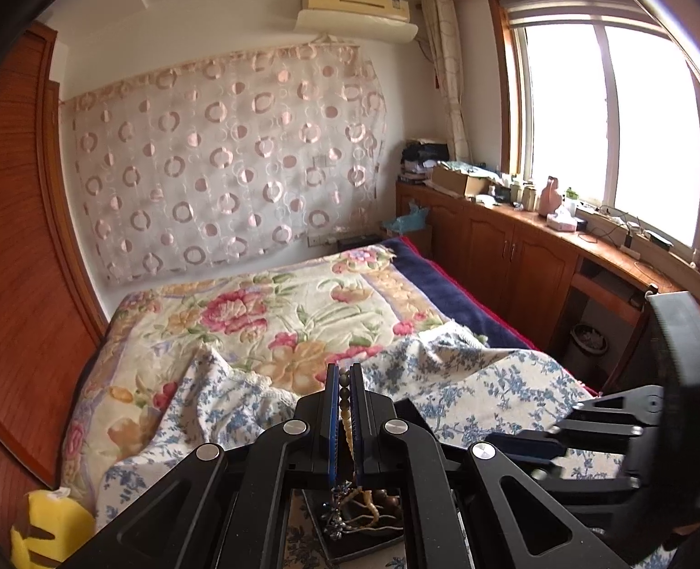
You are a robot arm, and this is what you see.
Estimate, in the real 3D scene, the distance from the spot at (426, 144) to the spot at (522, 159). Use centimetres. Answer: ~71.6 centimetres.
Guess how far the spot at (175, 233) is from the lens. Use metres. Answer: ~1.627 metres.
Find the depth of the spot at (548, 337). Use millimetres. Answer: ~1152 millimetres.
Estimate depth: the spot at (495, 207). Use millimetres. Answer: ~1375 millimetres.
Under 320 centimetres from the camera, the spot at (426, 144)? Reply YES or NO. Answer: YES.
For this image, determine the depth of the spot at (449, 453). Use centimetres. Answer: ~6.8 centimetres.
